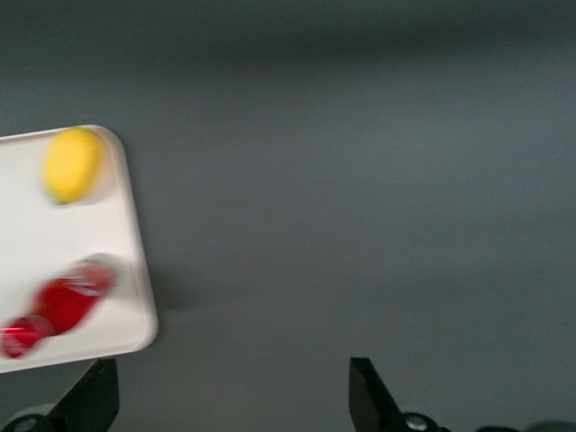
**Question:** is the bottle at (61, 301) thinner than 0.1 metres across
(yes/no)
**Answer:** Yes

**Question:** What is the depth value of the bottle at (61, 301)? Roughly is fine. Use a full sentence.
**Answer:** The bottle at (61, 301) lies at roughly 36 centimetres from the camera.

